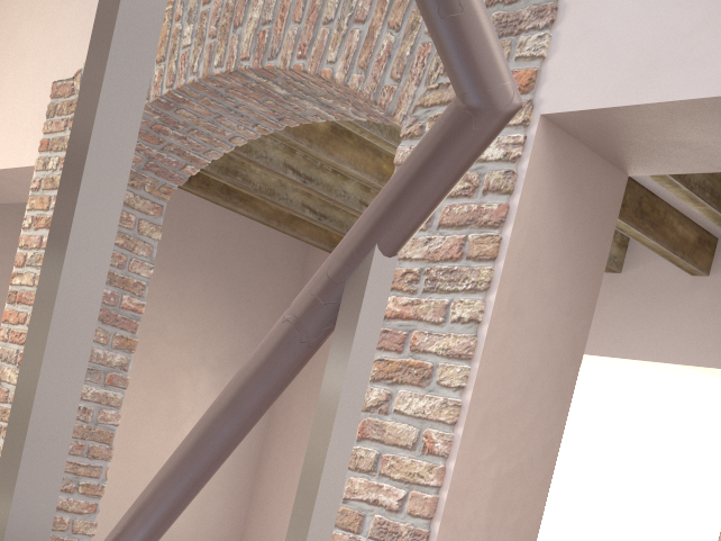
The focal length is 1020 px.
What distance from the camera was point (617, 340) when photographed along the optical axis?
5.63 m

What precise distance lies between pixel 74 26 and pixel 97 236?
4098 millimetres

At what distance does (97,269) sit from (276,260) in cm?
702

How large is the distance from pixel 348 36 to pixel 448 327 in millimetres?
1010

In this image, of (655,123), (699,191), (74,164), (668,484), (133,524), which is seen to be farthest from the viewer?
(668,484)

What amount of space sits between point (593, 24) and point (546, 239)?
47 centimetres

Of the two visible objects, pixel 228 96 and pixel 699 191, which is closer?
pixel 228 96

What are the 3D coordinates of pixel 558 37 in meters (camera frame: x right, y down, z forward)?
(0.46, -0.51, 2.53)

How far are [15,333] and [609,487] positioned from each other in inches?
233

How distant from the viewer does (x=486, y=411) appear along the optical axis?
7.95 feet

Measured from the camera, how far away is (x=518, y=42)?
8.59 feet

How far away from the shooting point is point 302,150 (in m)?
5.04

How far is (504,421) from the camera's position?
2469 mm

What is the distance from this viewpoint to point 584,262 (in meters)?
2.65

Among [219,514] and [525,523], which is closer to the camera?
[525,523]

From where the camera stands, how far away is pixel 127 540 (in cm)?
112

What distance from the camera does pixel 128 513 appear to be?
1.13m

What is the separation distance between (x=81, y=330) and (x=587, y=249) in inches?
83.8

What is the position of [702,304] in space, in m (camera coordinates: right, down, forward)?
(1.76, 0.17, 5.32)

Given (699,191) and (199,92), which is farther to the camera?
(699,191)

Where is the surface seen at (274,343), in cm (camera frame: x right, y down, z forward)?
(-8, 7, 102)

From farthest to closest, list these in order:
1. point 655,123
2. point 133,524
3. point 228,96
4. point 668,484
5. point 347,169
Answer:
point 668,484 → point 347,169 → point 228,96 → point 655,123 → point 133,524

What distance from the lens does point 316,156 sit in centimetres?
509
